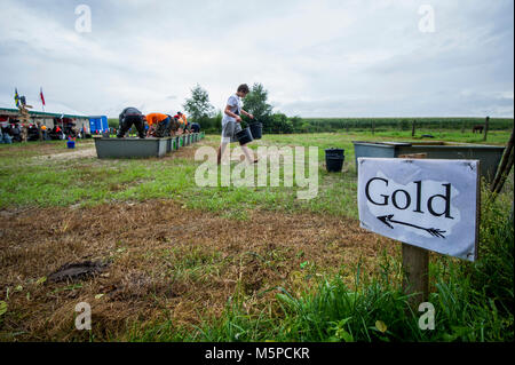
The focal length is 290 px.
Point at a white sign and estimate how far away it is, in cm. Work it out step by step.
Pixel: (421, 203)
Edges: (358, 182), (477, 222)
Apparent size = sqrt((477 - 358)**2 + (222 - 182)**2) = 126 px
Real size ~ 44.5 cm
Depth = focal length * real size / apparent size = 290 * 44.5 / 126 = 102.4 cm
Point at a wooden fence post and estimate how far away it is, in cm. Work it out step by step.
Pixel: (416, 264)
Edges: (413, 153), (417, 306)
Apparent size = sqrt((417 - 413)**2 + (306 - 153)**2) = 153 px
Real size ~ 56.0 cm
Depth = focal length * real size / apparent size = 290 * 56.0 / 153 = 106.1 cm
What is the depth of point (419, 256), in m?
1.05
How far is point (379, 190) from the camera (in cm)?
109.3
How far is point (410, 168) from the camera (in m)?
1.03
